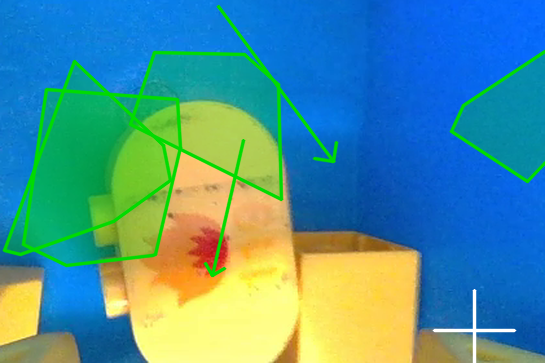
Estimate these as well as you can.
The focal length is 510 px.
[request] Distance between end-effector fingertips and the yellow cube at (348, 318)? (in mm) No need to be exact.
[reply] 37 mm.
